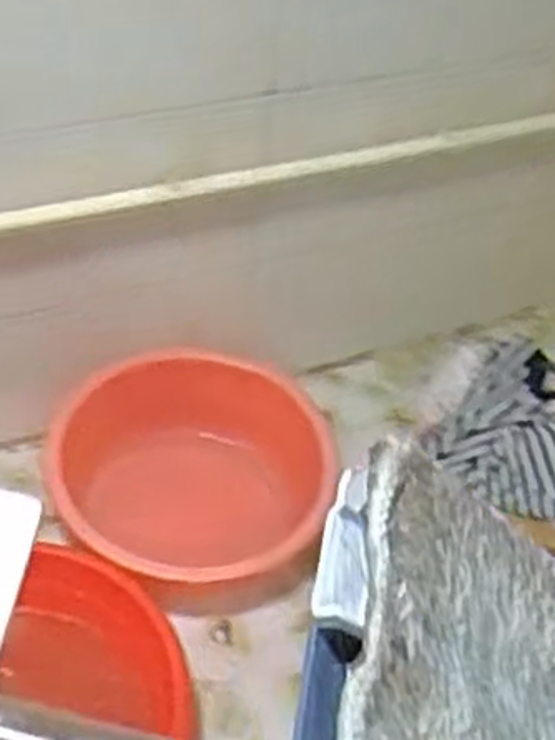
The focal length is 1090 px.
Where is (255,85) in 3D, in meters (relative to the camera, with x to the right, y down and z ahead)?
(-0.030, -0.380, 1.433)

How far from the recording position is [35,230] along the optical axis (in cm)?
140.4

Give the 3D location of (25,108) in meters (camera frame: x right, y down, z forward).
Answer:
(-0.310, -0.322, 1.324)

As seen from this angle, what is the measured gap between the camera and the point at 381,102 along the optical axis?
1504 mm

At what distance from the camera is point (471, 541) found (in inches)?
9.47

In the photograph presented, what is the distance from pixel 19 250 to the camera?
1.422 m

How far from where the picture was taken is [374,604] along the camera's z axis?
0.686 ft

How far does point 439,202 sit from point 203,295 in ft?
1.369

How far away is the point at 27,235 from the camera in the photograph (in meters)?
1.404

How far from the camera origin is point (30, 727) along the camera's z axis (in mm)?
311

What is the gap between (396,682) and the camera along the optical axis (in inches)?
8.21

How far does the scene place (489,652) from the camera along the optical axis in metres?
0.238

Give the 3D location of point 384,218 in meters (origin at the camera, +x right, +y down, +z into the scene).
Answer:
(0.174, -0.247, 1.761)
